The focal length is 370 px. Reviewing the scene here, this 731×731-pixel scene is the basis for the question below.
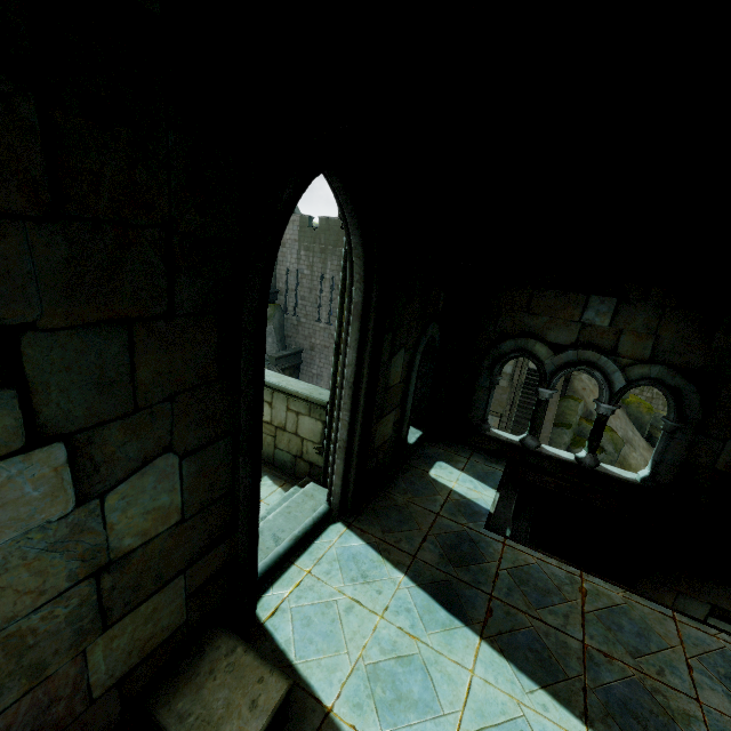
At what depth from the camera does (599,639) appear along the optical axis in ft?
12.5

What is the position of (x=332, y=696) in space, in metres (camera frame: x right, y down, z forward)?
(-0.27, 2.77, 3.06)

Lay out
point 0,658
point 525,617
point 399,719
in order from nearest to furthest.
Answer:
point 0,658 → point 399,719 → point 525,617

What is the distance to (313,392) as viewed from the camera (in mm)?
6016

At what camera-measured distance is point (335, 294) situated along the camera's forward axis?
26281 millimetres

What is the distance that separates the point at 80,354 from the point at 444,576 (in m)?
4.32

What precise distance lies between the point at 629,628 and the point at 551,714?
61.1 inches

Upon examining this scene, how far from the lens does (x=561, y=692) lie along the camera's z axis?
10.8ft

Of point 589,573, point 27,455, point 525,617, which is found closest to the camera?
point 27,455

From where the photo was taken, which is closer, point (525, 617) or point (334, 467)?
point (525, 617)

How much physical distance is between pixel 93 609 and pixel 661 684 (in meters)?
4.85

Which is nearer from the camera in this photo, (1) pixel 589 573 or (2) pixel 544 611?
(2) pixel 544 611

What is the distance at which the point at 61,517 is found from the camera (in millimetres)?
1784

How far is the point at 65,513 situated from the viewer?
1.80 m

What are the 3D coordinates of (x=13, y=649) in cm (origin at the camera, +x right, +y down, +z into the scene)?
(-168, 135, 174)

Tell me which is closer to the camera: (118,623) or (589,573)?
(118,623)

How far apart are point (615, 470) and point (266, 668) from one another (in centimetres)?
638

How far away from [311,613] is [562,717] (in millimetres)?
2357

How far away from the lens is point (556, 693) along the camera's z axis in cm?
328

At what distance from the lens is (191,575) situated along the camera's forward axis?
2670mm

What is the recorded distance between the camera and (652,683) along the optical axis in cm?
346

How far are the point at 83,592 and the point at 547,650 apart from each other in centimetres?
407

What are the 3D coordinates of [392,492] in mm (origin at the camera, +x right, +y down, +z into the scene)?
(420, 1993, 5719)
